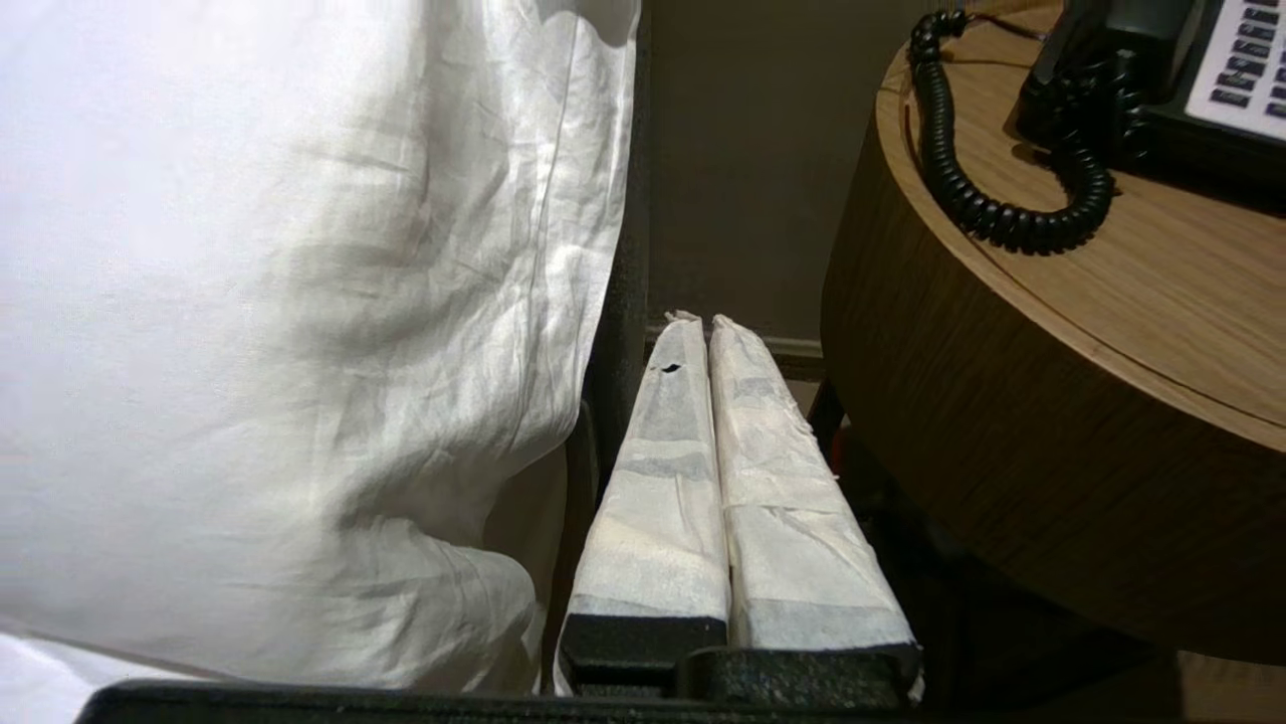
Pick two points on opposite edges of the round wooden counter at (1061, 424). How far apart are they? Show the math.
Actual span ≈ 21.0 cm
Edges: (998, 568), (1166, 185)
Span in pixels = sqrt((1166 - 998)^2 + (568 - 185)^2) = 418 px
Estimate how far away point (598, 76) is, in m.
0.30
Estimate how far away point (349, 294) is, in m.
0.20
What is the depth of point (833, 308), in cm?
41.7
